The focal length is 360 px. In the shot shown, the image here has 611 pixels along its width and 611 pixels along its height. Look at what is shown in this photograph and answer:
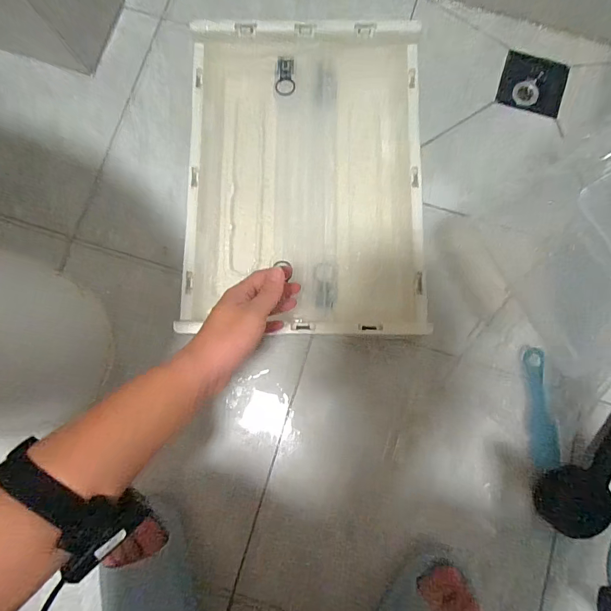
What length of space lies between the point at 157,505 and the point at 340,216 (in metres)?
0.482

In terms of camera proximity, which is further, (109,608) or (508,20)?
(508,20)

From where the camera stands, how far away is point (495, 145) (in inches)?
23.08

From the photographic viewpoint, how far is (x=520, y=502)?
516 millimetres

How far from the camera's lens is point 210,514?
0.503m

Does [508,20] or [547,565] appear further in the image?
[508,20]

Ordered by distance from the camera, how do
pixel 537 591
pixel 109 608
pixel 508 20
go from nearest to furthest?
1. pixel 109 608
2. pixel 537 591
3. pixel 508 20

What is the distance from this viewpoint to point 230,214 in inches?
22.09

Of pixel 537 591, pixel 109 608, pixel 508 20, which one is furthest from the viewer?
pixel 508 20

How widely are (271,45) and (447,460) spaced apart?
68.8cm

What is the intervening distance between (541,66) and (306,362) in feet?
2.120

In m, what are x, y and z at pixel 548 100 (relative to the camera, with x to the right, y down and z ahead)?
(0.430, -0.363, 0.643)

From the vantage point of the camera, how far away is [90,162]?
23.07 inches

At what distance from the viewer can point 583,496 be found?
50.4 centimetres

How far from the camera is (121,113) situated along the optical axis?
0.608 metres

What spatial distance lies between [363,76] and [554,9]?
12.73 inches

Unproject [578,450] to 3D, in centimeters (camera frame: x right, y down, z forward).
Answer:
(39.0, 20.7, 51.8)

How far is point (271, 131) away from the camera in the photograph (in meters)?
0.590

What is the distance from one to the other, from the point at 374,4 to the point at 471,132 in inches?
11.21

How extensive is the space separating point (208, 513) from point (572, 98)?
88.4 cm

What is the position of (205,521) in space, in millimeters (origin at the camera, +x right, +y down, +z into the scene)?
(-138, 297, 500)

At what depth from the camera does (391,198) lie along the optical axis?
55.5 cm
